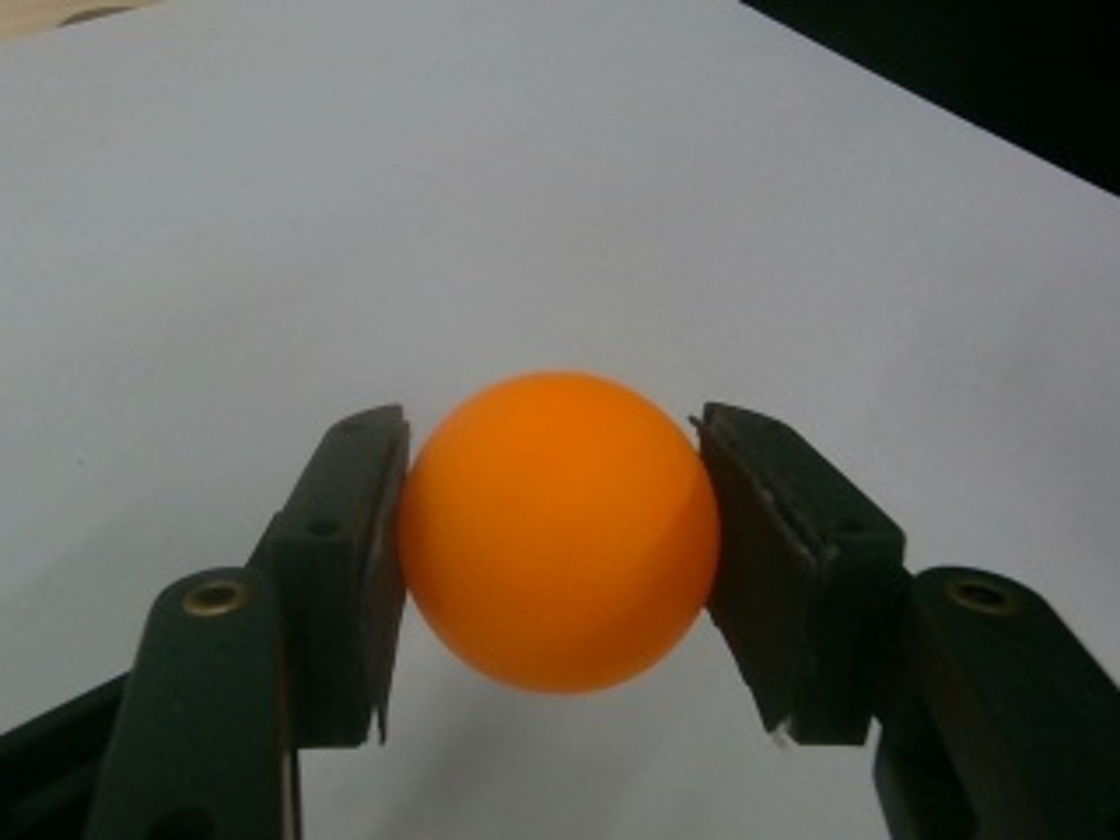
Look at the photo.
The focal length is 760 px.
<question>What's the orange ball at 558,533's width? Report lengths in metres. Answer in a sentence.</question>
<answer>The real-world width of the orange ball at 558,533 is close to 0.036 metres.</answer>
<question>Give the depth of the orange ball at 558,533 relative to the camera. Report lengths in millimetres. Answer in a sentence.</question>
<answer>Looking through the camera, the orange ball at 558,533 is about 73 millimetres away.</answer>
